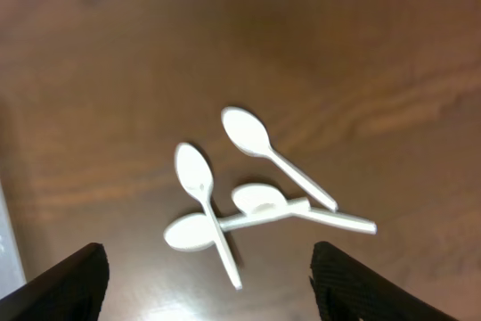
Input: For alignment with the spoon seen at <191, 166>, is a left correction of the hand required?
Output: Yep
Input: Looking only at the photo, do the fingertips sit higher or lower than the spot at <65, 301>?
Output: In the photo, the fingertips appear higher than the spot at <65, 301>.
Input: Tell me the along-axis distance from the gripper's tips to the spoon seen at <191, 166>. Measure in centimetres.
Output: The spoon seen at <191, 166>: 24.4 centimetres.
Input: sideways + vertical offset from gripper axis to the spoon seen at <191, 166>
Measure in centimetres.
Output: The gripper should go 1.6 centimetres to the left and 8.2 centimetres down.
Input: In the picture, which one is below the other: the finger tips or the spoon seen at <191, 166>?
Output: In the picture, the finger tips are below the spoon seen at <191, 166>.
